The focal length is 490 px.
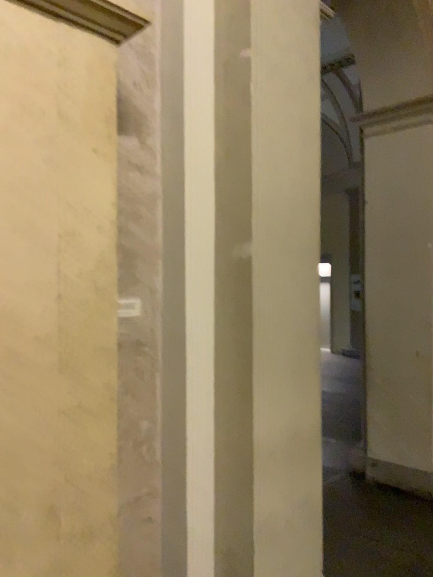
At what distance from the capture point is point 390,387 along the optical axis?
4.13 meters

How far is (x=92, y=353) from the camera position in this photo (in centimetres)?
161

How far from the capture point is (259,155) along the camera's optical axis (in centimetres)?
207

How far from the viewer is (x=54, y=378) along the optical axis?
1.52 m

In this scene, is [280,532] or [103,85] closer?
[103,85]

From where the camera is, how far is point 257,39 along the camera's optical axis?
2066mm

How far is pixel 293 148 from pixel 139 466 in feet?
5.19

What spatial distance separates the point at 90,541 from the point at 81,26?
5.56ft

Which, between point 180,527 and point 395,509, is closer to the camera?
point 180,527

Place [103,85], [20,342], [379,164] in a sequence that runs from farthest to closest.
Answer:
[379,164]
[103,85]
[20,342]

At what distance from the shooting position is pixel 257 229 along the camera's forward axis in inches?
80.7

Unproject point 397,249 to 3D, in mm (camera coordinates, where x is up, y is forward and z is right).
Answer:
(324, 4073, 1522)

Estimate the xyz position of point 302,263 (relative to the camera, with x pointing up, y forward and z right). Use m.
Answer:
(0.12, 2.32, 0.41)

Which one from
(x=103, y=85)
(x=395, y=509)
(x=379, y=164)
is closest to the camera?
(x=103, y=85)

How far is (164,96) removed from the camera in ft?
6.90

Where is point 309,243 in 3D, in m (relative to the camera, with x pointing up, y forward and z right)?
(0.22, 2.37, 0.45)

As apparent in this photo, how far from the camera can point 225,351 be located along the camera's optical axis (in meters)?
2.10

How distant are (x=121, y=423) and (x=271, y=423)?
2.10 feet

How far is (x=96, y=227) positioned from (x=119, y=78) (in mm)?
739

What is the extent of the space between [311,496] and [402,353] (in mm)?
2048

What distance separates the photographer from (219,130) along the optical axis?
213 centimetres

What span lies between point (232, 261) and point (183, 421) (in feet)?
2.33

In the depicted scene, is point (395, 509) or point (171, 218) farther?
point (395, 509)
